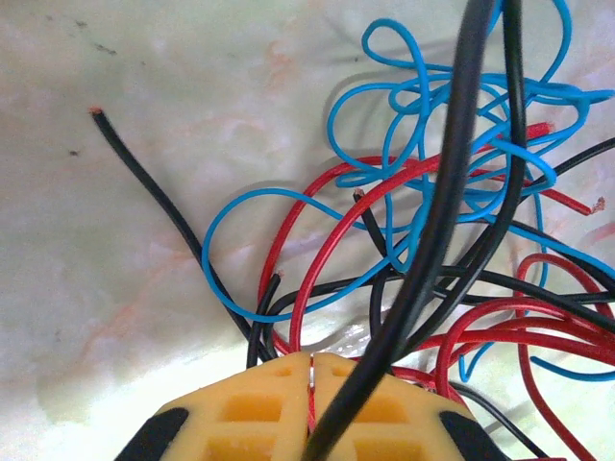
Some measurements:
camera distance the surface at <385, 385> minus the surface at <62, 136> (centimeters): -3
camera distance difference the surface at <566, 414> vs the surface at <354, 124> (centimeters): 4
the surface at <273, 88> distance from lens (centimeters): 12
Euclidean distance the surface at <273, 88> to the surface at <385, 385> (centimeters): 9
